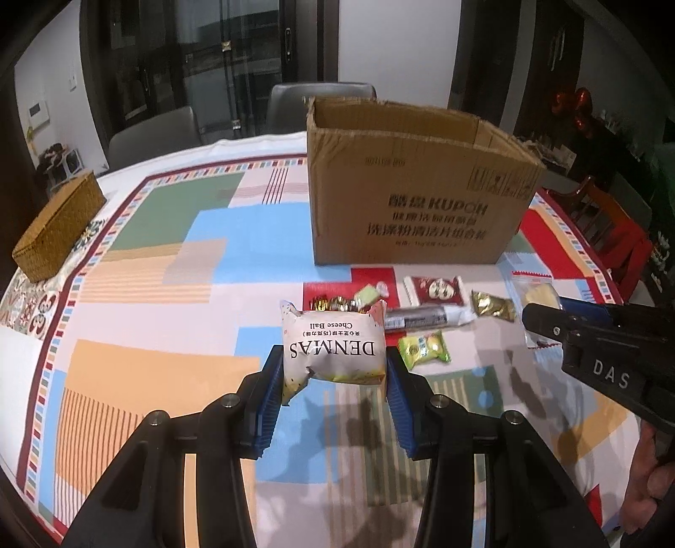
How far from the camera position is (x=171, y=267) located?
0.281 m

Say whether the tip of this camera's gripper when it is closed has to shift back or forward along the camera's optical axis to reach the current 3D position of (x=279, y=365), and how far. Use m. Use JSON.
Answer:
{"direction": "back", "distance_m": 0.032}

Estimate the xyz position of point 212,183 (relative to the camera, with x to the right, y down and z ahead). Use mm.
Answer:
(-223, -189, 411)

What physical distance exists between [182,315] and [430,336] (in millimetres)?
246

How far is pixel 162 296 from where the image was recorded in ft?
0.827

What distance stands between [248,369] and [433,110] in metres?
0.361

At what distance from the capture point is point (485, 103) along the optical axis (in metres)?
2.027

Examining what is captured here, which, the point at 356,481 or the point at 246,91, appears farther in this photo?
the point at 246,91

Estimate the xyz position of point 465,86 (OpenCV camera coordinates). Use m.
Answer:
(1.686, -2.579, 2.277)

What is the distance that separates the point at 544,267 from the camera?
0.292 meters

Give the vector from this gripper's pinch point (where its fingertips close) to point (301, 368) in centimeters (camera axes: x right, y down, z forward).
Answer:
(-1.3, -0.3, -3.3)

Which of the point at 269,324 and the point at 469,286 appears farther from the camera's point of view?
the point at 469,286

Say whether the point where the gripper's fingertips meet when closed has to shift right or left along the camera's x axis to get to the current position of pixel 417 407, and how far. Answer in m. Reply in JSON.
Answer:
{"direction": "right", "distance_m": 0.027}

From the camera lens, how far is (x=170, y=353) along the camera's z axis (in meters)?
0.211

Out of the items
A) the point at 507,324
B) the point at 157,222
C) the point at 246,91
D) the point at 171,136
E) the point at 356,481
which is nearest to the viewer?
the point at 356,481

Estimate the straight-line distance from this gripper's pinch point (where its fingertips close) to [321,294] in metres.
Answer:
0.130

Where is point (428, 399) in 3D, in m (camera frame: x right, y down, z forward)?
(0.031, 0.037, 0.076)

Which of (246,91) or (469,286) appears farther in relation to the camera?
(246,91)

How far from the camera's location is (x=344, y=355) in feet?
0.322

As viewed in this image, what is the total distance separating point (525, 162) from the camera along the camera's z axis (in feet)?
0.550

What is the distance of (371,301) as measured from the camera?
0.803ft

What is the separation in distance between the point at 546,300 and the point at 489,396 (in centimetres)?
10.5

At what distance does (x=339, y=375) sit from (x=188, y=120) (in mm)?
841

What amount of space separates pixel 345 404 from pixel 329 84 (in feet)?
2.997

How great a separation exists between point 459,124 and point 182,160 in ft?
1.971

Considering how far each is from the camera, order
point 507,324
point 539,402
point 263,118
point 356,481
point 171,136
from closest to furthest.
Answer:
point 356,481
point 539,402
point 507,324
point 171,136
point 263,118

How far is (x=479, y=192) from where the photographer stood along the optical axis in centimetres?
19.9
